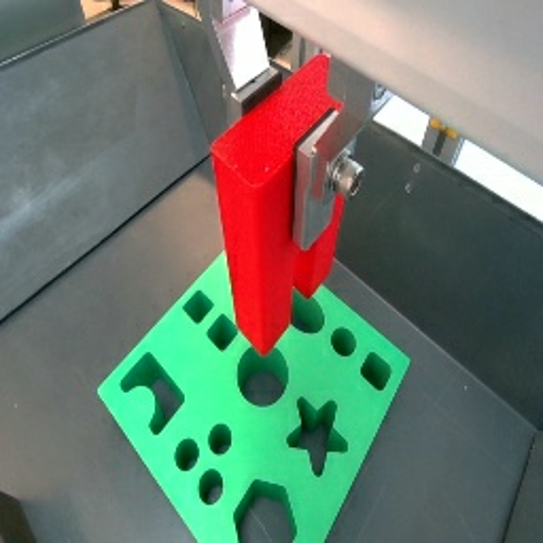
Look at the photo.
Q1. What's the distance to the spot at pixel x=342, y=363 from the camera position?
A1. 344 mm

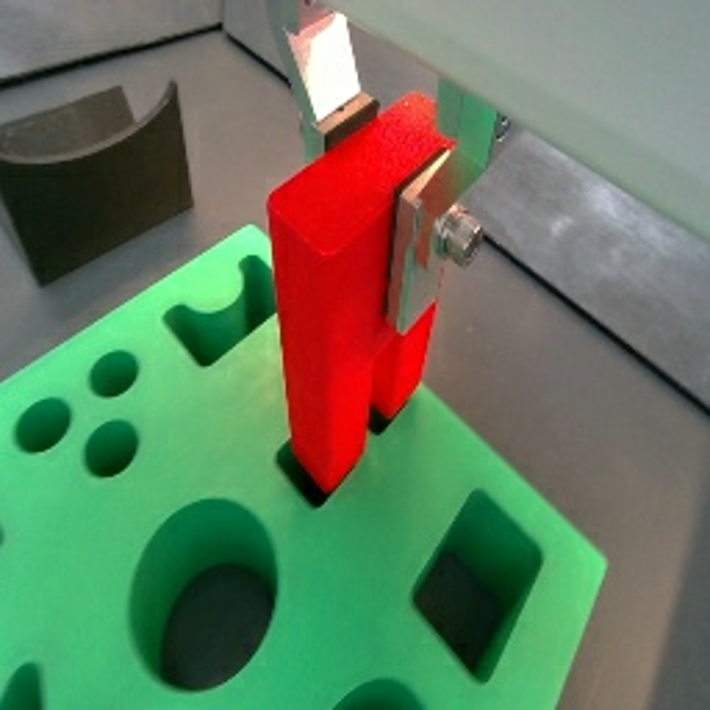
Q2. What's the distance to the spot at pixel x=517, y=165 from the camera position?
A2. 359 mm

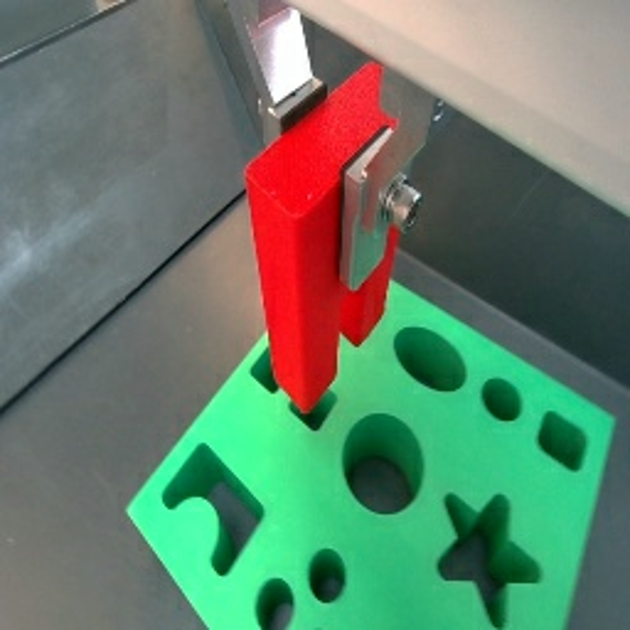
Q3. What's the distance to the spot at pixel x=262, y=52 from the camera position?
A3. 117 mm

